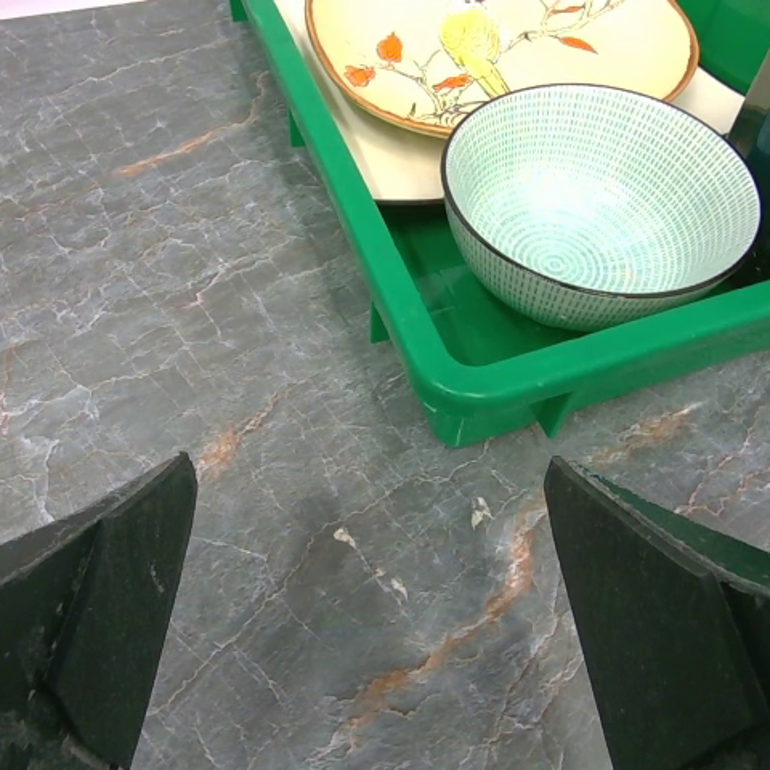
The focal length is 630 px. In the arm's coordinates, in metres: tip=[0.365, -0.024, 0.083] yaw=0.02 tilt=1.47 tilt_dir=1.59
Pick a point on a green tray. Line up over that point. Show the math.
Green tray: at (490, 372)
Going straight down, the gripper lands at: (371, 571)
Gap right in the image ≈ 0.034 m
Gap up in the image ≈ 0.034 m
Image right, in the arm's axes = (cos(yaw), sin(yaw)) = (cos(0.02), sin(0.02)) = (1.000, 0.020)
Image up, in the arm's axes = (-sin(yaw), cos(yaw)) = (-0.020, 1.000)
Move = gap right * image right + gap up * image up = 0.034 * (1.000, 0.020) + 0.034 * (-0.020, 1.000) = (0.033, 0.035) m
Target = tip + move = (0.365, -0.024) + (0.033, 0.035) = (0.398, 0.011) m
Distance to move = sqrt(0.033^2 + 0.035^2) = 0.048 m
Lined up already (within 0.02 m)? 0.048 >= 0.02, so no
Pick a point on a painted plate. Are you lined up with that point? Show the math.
Painted plate: at (419, 63)
Going straight down, the gripper lands at: (371, 571)
Gap right in the image ≈ 0.026 m
Gap up in the image ≈ 0.254 m
Image right, in the arm's axes = (cos(yaw), sin(yaw)) = (cos(0.02), sin(0.02)) = (1.000, 0.020)
Image up, in the arm's axes = (-sin(yaw), cos(yaw)) = (-0.020, 1.000)
Move = gap right * image right + gap up * image up = 0.026 * (1.000, 0.020) + 0.254 * (-0.020, 1.000) = (0.021, 0.255) m
Target = tip + move = (0.365, -0.024) + (0.021, 0.255) = (0.386, 0.231) m
Distance to move = sqrt(0.021^2 + 0.255^2) = 0.256 m
Lined up (within 0.02 m)? 0.256 >= 0.02, so no
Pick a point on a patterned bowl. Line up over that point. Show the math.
Patterned bowl: at (600, 207)
Going straight down, the gripper lands at: (371, 571)
Gap right in the image ≈ 0.096 m
Gap up in the image ≈ 0.139 m
Image right, in the arm's axes = (cos(yaw), sin(yaw)) = (cos(0.02), sin(0.02)) = (1.000, 0.020)
Image up, in the arm's axes = (-sin(yaw), cos(yaw)) = (-0.020, 1.000)
Move = gap right * image right + gap up * image up = 0.096 * (1.000, 0.020) + 0.139 * (-0.020, 1.000) = (0.093, 0.141) m
Target = tip + move = (0.365, -0.024) + (0.093, 0.141) = (0.458, 0.117) m
Distance to move = sqrt(0.093^2 + 0.141^2) = 0.169 m
Lined up already (within 0.02 m)? 0.169 >= 0.02, so no
